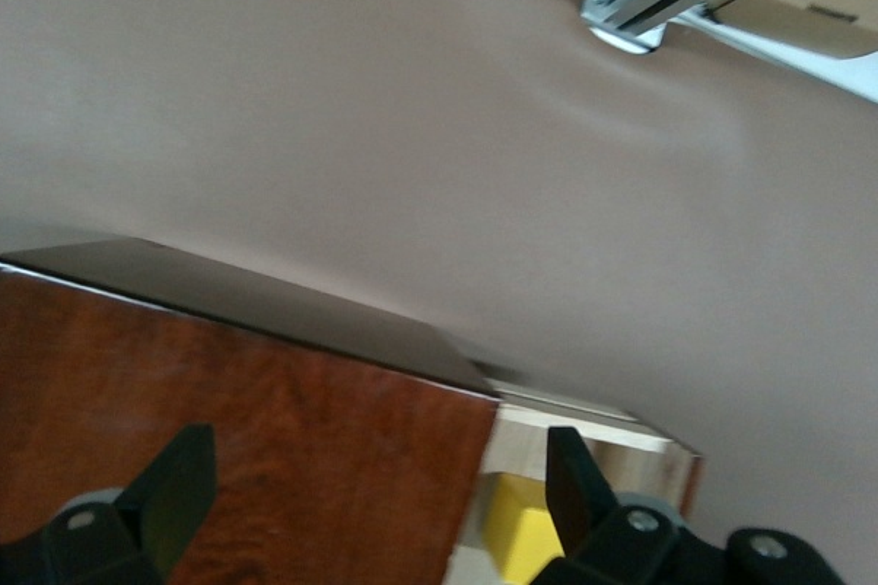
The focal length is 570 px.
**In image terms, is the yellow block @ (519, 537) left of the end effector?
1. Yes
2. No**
2

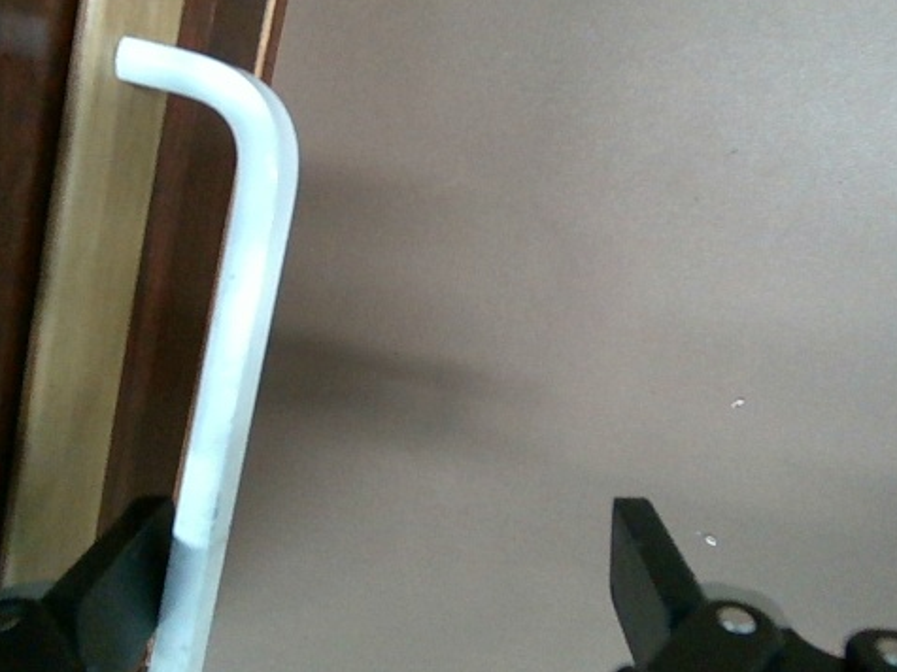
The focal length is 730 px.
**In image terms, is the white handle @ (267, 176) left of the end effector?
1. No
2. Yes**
2

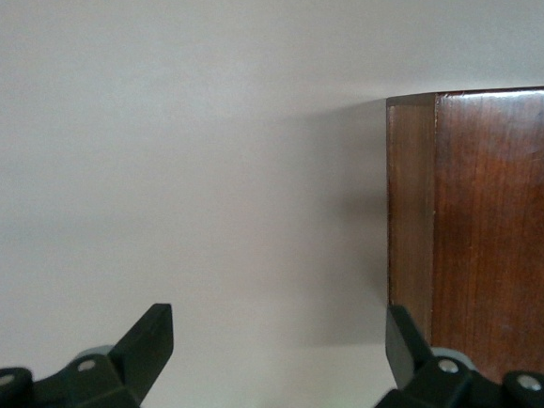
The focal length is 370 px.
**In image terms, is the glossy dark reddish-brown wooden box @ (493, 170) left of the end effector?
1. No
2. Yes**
1

